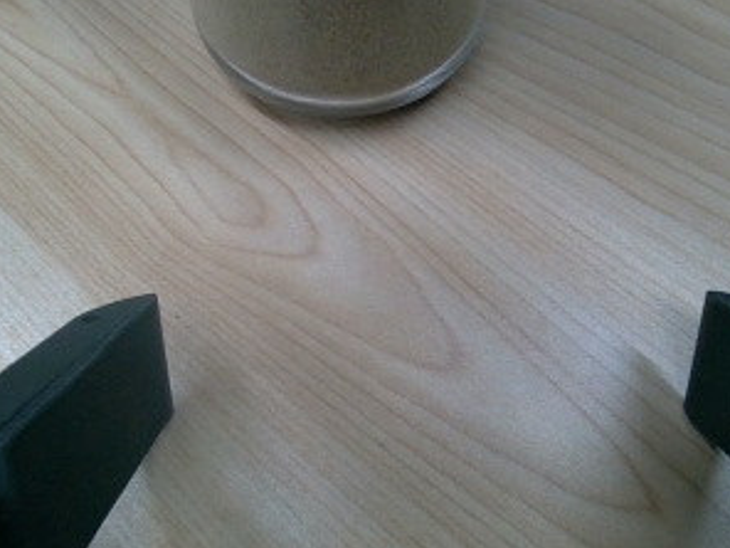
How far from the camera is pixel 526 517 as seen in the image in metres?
0.117

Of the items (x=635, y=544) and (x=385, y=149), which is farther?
(x=385, y=149)

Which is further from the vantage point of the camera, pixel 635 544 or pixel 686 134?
pixel 686 134

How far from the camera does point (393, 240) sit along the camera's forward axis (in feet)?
0.492

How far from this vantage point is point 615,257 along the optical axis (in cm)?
14.5

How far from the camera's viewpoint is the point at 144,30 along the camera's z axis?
192 mm

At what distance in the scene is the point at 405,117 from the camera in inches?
6.70

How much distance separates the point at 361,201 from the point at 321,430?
0.216 feet

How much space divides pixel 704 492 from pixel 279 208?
0.127 m

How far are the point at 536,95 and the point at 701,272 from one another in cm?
7.5

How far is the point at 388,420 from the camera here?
0.417ft

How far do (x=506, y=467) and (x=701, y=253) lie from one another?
0.082m

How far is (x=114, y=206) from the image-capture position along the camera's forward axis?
0.157m

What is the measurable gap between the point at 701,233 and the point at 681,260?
0.038ft

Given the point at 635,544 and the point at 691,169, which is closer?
the point at 635,544

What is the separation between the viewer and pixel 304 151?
6.49 inches

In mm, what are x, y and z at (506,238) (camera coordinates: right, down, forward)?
(40, -10, 149)

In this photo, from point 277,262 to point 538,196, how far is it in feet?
0.256

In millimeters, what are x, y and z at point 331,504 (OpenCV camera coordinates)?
(-7, 51, 119)

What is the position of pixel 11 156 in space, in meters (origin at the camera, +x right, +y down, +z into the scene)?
(-0.109, -0.036, 0.166)

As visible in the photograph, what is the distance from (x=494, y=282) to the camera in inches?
5.64
